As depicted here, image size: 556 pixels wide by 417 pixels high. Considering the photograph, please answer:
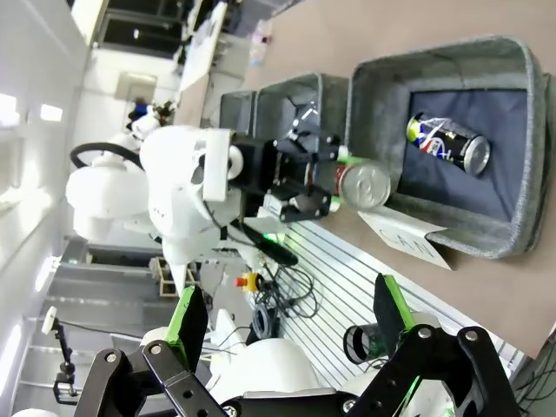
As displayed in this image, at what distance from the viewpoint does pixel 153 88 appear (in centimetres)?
574.1

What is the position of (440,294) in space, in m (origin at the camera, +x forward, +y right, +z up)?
(0.395, 0.228, -0.114)

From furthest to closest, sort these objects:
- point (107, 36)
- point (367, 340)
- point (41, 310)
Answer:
1. point (107, 36)
2. point (41, 310)
3. point (367, 340)

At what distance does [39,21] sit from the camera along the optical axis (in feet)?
7.440

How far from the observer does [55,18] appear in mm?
2695

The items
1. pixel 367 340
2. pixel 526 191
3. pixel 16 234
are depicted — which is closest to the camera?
pixel 526 191

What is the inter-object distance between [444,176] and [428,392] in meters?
0.319

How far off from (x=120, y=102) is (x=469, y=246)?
6565mm

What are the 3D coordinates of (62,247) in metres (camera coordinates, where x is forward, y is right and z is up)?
(5.177, -4.195, -0.648)

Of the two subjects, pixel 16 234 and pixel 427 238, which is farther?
pixel 16 234

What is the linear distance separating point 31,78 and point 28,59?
0.304 m

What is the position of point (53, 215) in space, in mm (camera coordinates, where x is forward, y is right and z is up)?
(4406, -3781, -32)

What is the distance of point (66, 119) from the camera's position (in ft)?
14.818

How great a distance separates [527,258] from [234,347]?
1.036 m

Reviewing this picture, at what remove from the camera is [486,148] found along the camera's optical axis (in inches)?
12.93

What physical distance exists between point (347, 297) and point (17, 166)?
3.703m

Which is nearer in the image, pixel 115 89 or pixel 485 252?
pixel 485 252

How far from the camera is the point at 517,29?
0.279 m

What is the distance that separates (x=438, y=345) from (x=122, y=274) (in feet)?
19.373

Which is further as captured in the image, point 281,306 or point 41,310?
point 41,310

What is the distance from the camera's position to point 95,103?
5241 mm

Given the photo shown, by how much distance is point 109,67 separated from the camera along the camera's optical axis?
17.083 feet

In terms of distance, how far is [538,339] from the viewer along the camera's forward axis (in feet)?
0.825
